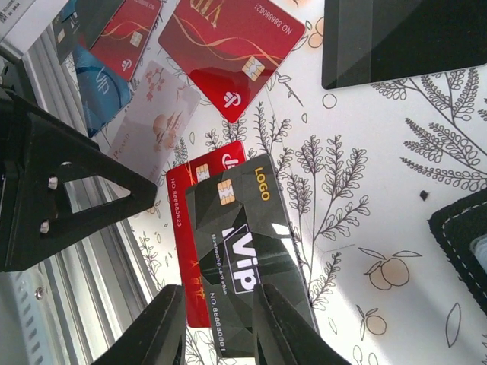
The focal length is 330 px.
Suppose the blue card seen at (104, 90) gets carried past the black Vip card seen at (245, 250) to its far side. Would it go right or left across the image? Right
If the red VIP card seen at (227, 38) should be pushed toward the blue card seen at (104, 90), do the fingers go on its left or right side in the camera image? Right
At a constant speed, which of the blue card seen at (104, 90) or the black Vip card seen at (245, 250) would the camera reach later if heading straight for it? The blue card
